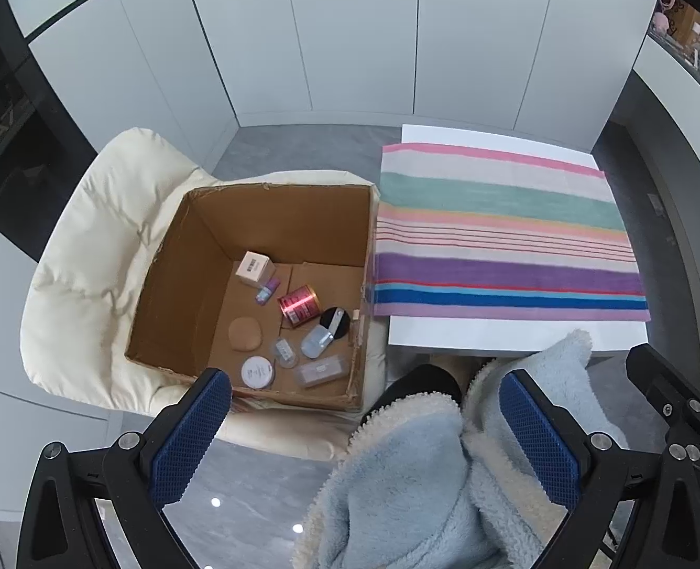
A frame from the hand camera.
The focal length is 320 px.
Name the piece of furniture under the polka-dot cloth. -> A white table, but the cloth is striped.
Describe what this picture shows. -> Seen between two gripper fingers with blue pads, an open cardboard box holding small cosmetic-like items sits on a cream padded seat, beside a white table with a striped cloth and someone in fluffy light blue clothing.
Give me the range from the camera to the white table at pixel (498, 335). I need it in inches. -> About 19.2 inches.
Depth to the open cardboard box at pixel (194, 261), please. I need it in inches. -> 19.8 inches from the camera.
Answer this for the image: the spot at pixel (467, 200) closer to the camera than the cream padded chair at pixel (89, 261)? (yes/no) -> no
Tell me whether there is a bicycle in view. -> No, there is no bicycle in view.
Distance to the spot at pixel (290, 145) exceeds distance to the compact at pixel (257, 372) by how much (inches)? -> The spot at pixel (290, 145) is 34.4 inches farther back.
